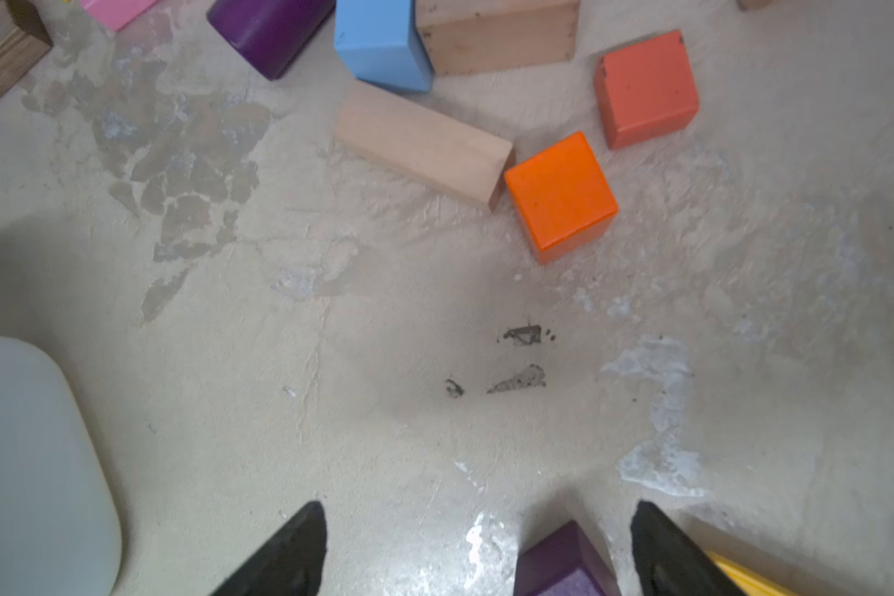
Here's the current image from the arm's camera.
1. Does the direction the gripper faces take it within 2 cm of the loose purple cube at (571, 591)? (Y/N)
N
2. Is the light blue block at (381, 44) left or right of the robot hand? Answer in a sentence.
From the hand's current position, the light blue block at (381, 44) is to the left.
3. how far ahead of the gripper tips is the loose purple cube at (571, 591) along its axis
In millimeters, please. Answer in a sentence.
Counting only the direction the gripper points, the loose purple cube at (571, 591) is ahead of the jaw tips by 8 mm.
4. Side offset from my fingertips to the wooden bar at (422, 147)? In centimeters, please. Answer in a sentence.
The arm's lateral step to align the jaws with the wooden bar at (422, 147) is 2.5 cm to the left.
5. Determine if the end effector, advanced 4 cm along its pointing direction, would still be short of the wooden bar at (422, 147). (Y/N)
Y
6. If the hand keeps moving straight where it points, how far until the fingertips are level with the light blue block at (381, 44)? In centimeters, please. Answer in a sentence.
The forward offset of the light blue block at (381, 44) from the gripper's fingertips along the gripper's pointing direction is 10.3 cm.
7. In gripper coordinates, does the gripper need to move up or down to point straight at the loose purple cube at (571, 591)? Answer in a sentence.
To aim directly at the loose purple cube at (571, 591), the end effector must shift, in its own frame, down.
